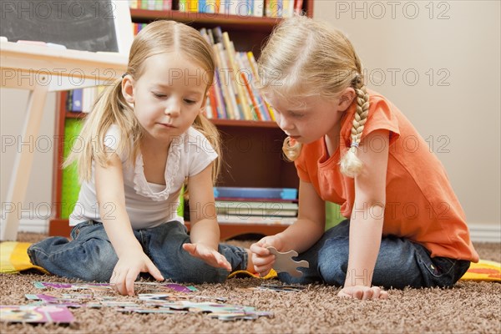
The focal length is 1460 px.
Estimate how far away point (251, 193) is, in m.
3.612
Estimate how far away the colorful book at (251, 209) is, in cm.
360.9
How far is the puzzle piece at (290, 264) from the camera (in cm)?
249.2
